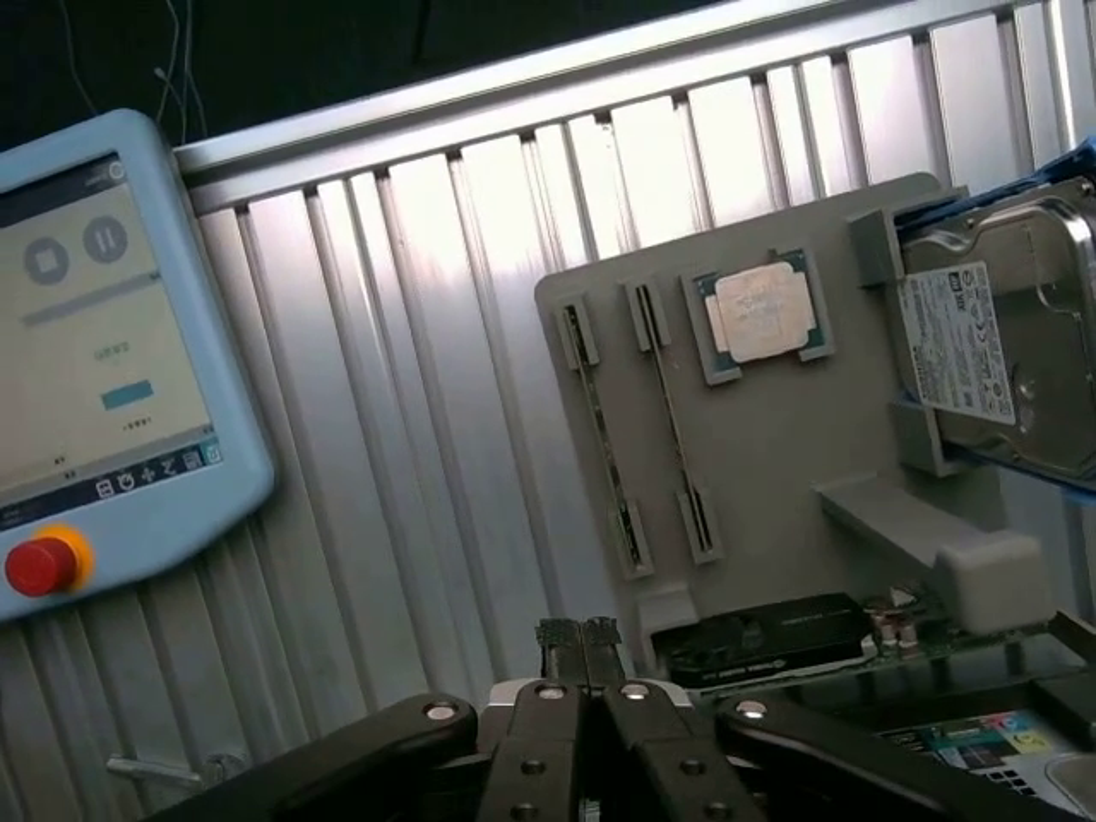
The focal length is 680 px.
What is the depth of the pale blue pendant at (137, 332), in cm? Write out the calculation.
Actual size ≈ 23.8 cm
Opposite edges: (137, 112), (137, 579)
Size in the image = 579 - 112 = 467 px
Depth = focal length × actual size / size in the image = 680 × 23.8 / 467 = 34.7 cm
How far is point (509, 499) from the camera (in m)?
0.368
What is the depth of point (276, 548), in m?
0.382
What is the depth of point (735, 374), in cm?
33.5
